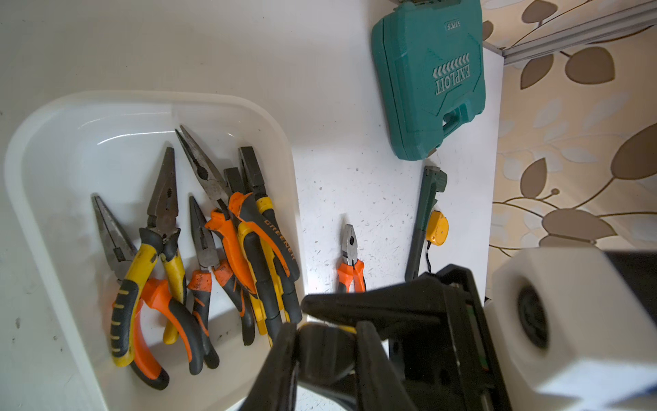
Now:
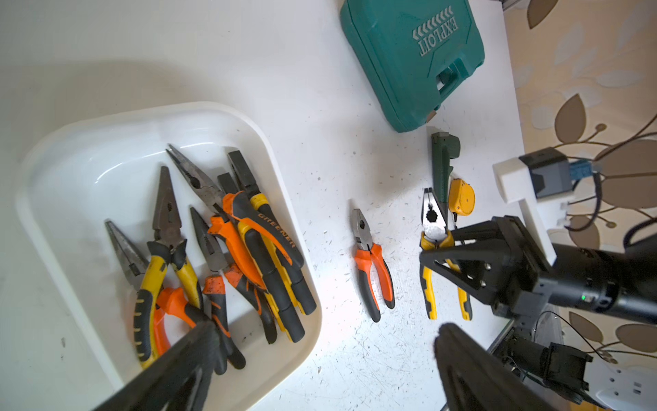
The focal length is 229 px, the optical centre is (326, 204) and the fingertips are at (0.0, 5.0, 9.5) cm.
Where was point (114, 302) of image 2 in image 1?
[92, 288]
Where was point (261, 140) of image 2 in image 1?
[281, 144]
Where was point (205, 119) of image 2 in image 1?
[228, 112]
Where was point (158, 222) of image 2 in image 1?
[155, 208]
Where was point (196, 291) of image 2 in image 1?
[181, 286]
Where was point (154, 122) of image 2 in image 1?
[171, 104]
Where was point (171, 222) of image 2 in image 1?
[168, 209]
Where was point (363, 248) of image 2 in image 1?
[348, 263]
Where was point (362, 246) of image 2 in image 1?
[347, 261]
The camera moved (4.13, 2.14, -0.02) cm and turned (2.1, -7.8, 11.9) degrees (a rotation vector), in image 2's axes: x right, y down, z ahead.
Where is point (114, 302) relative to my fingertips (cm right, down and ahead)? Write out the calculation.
In image 1: (92, 288)
Lens distortion: small
With the camera's turn undone = (92, 288) rotated by (-2.1, 7.8, -11.9) degrees = (165, 327)
Shift in x = 165 − 114 = 51 px
Pixels from centre = 165 − 326 = -161 px
Depth = (focal length × move right − pixels from centre × move ahead) ÷ shift = (229 × 4.13 − (-161) × (-0.02)) ÷ 51 = (945.77 − 3.22) ÷ 51 = 942.55 ÷ 51 = 18.5 cm
Right of the camera ≈ -17.2 cm
Down from the camera ≈ 7.5 cm
From the fingertips = (right, down, depth) − fingertips = (-17.2, 7.5, 18.5) − (0.0, 5.0, 9.5) = (-17.2, 2.5, 9.0) cm
Between the fingers? no
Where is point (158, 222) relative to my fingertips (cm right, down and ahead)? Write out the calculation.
In image 1: (155, 208)
Lens distortion: small
With the camera's turn undone = (155, 208) rotated by (-2.1, 7.8, -11.9) degrees = (203, 245)
Shift in x = 203 − 158 = 45 px
Pixels from centre = 203 − 326 = -123 px
Depth = (focal length × move right − pixels from centre × move ahead) ÷ shift = (229 × 4.13 − (-123) × (-0.02)) ÷ 45 = (945.77 − 2.46) ÷ 45 = 943.31 ÷ 45 = 21.0 cm
Right of the camera = (x − centre x) × depth ÷ focal length = (158 − 326) × 21.0 ÷ 229 = -15.4 cm
Down from the camera = (y − centre y) × depth ÷ focal length = (222 − 204) × 21.0 ÷ 229 = 1.7 cm
From the fingertips = (right, down, depth) − fingertips = (-15.4, 1.7, 21.0) − (0.0, 5.0, 9.5) = (-15.4, -3.3, 11.5) cm
Between the fingers? no
